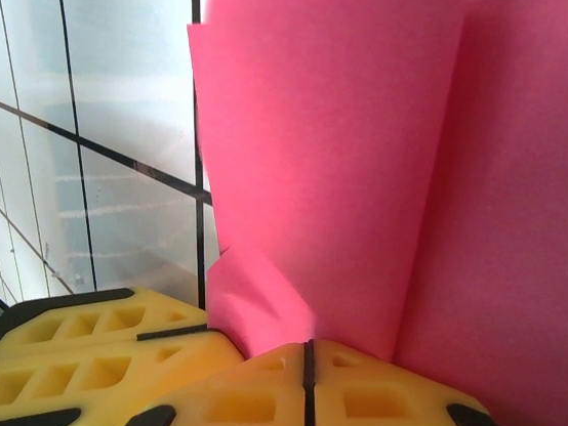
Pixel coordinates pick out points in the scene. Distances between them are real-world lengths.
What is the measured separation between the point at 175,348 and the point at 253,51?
74mm

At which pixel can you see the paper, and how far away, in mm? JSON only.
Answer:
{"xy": [327, 282], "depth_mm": 84}

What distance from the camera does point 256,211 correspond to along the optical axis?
9.6 cm

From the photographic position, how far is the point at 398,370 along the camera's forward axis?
73 mm

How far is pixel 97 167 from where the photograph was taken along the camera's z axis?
17.5 cm

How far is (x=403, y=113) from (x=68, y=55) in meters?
0.164

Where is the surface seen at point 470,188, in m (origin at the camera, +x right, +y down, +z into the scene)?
(0.029, -0.004, 0.061)

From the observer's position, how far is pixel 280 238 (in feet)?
0.300

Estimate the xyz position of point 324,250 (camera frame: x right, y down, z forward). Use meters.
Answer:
(0.008, 0.008, 0.083)

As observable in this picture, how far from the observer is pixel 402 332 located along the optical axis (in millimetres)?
76

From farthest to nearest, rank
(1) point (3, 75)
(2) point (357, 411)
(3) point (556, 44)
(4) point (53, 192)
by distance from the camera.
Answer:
(1) point (3, 75) > (4) point (53, 192) > (2) point (357, 411) > (3) point (556, 44)

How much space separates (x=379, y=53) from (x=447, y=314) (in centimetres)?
4.5

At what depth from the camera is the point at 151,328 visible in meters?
0.111

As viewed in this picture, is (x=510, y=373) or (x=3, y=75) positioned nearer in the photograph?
(x=510, y=373)

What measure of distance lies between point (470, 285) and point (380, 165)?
2.5 cm

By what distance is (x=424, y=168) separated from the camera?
0.065 metres

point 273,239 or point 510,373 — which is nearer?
point 510,373

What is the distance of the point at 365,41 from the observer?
0.220 ft
